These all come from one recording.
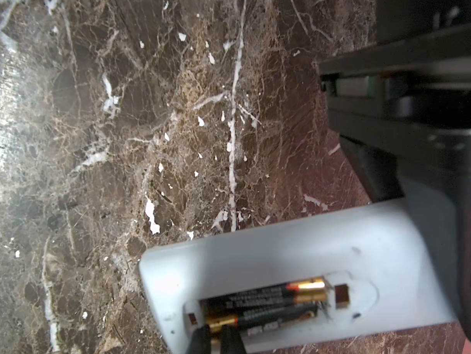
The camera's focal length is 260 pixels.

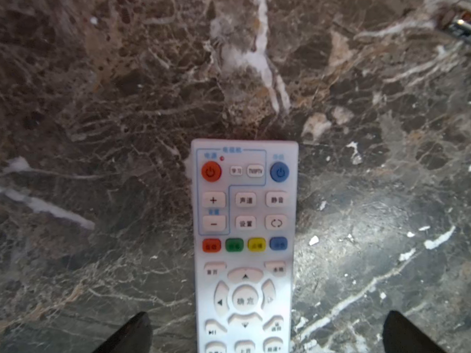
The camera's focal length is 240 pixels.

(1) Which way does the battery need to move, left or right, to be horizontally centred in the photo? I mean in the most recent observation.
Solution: left
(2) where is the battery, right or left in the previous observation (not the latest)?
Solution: right
